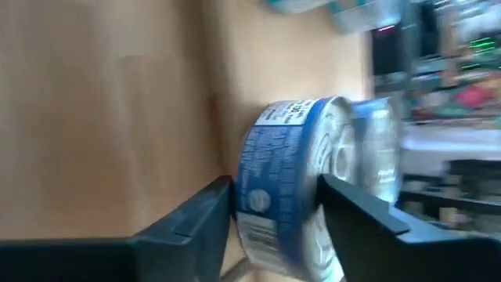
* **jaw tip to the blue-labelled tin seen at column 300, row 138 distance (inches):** 1
